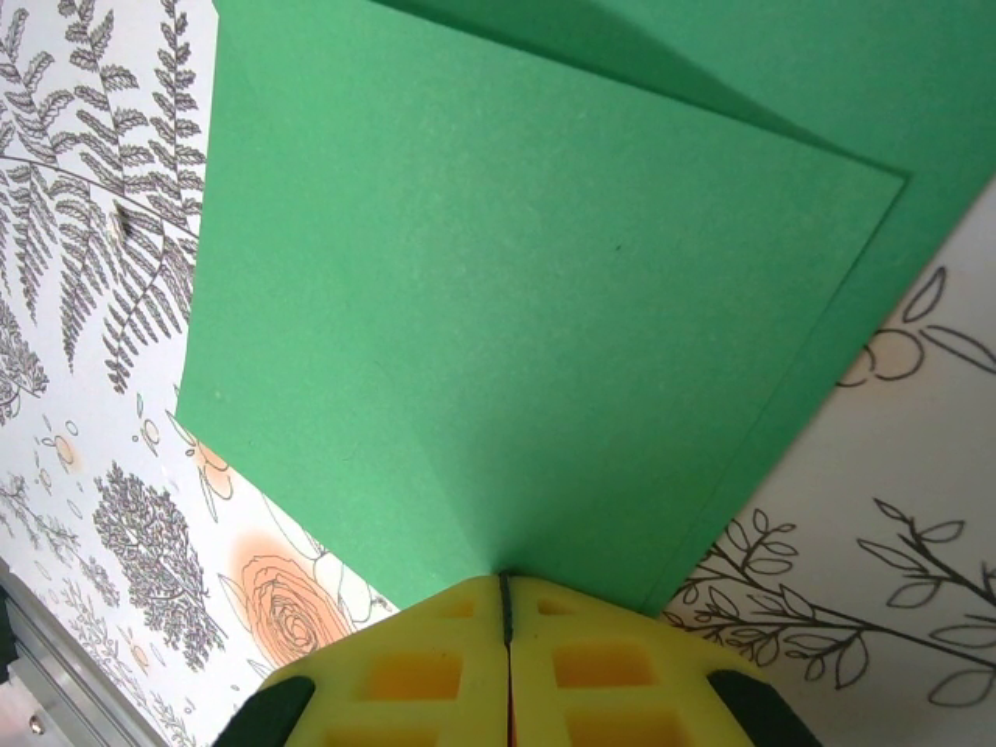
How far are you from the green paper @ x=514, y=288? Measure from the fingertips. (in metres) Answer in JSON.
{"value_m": 0.050}
